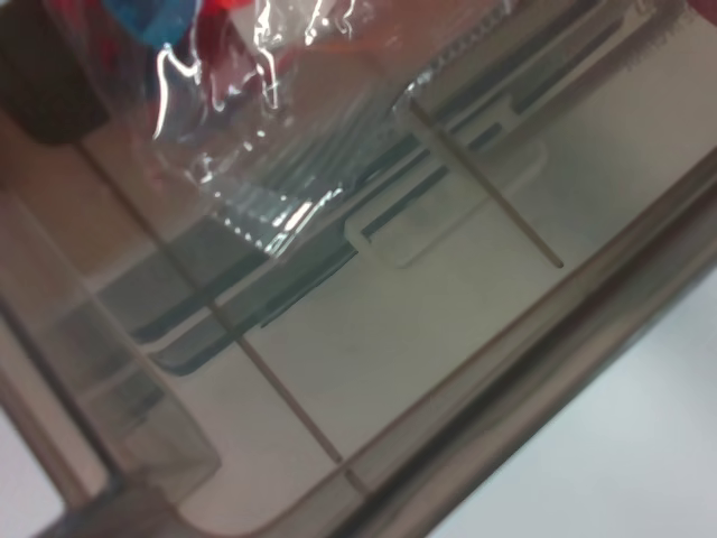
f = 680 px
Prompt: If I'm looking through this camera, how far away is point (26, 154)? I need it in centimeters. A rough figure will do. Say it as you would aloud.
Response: Fifteen centimetres.

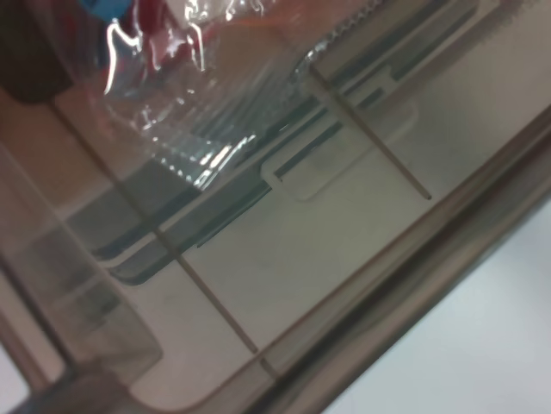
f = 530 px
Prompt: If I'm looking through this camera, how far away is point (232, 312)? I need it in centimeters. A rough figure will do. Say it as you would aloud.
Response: Fifteen centimetres.

